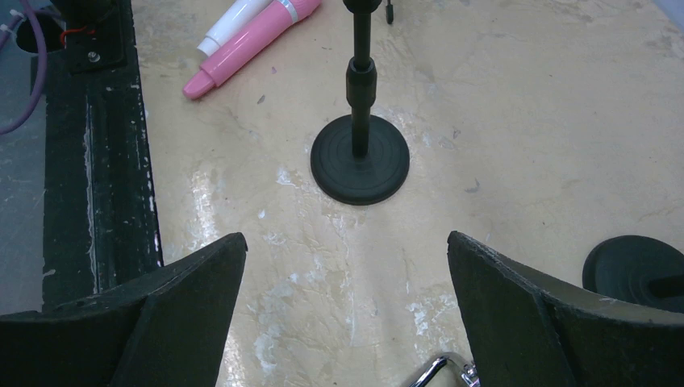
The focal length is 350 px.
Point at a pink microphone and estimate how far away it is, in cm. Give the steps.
Pixel: (262, 34)
Edge pixels: (239, 31), (256, 52)
Size in pixels = sqrt((256 - 239)^2 + (52 - 31)^2) = 27 px
Real size ≈ 3.2 cm
Depth = focal length * real size / size in pixels = 350 * 3.2 / 27 = 41.5 cm
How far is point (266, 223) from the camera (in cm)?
37.0
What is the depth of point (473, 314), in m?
0.118
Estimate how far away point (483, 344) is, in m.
0.109
